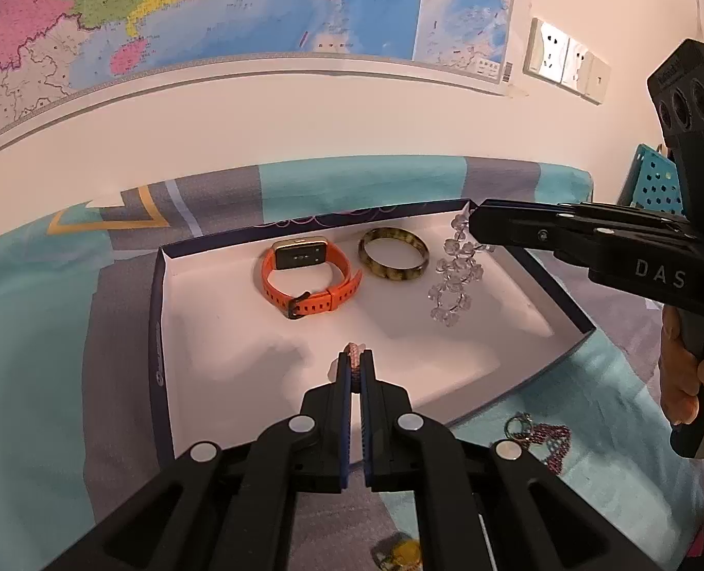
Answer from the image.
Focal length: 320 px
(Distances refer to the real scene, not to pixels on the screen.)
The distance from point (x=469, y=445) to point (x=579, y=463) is 16.1 cm.
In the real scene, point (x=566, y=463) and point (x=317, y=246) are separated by 24.1 cm, point to point.
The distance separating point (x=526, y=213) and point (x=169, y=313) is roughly 22.6 cm.
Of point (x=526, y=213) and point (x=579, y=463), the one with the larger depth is point (x=579, y=463).
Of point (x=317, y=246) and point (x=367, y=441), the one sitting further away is point (x=317, y=246).
